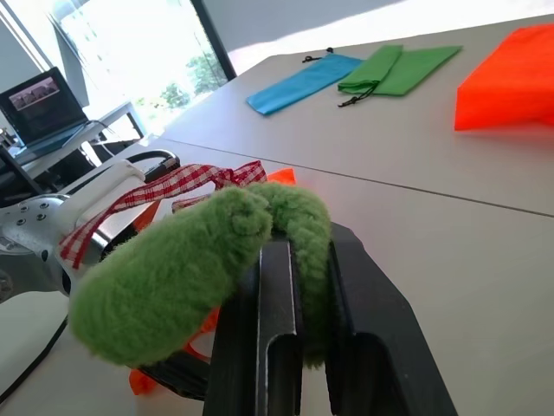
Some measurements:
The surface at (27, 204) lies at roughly 0.254 m from the camera.
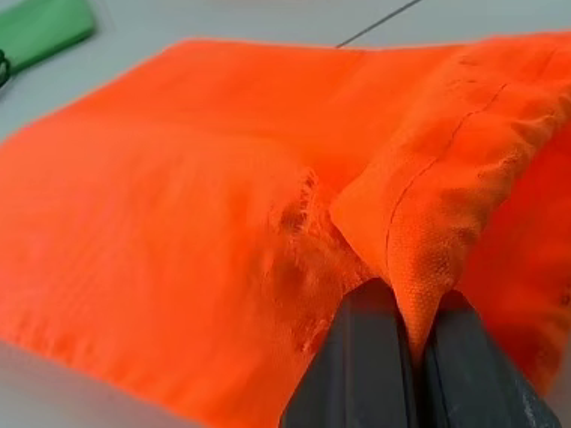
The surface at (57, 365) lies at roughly 0.171 m from the camera.
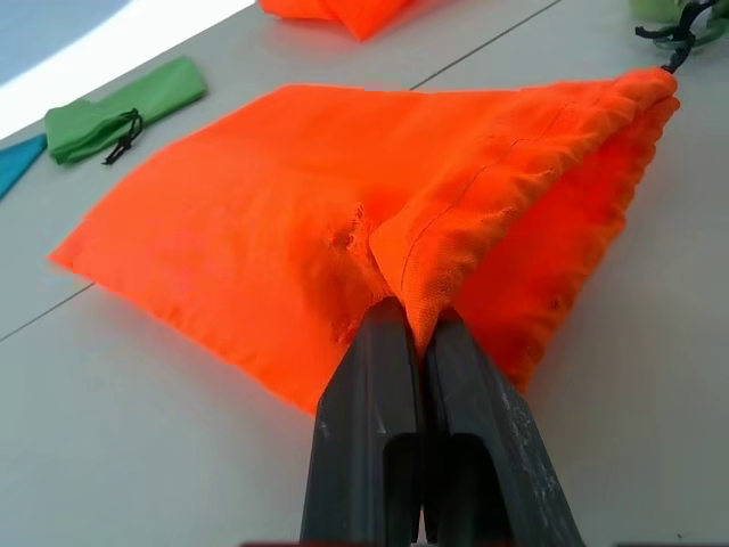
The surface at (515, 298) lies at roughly 0.106 m from the camera.
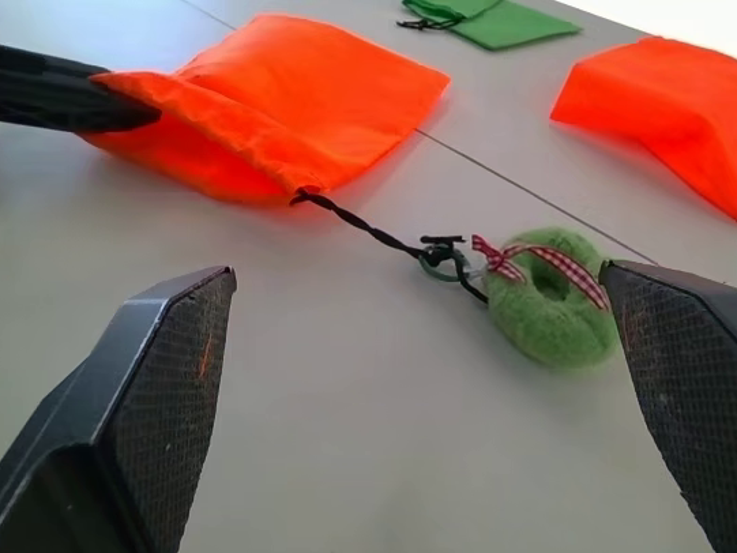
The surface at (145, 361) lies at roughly 0.065 m from the camera.
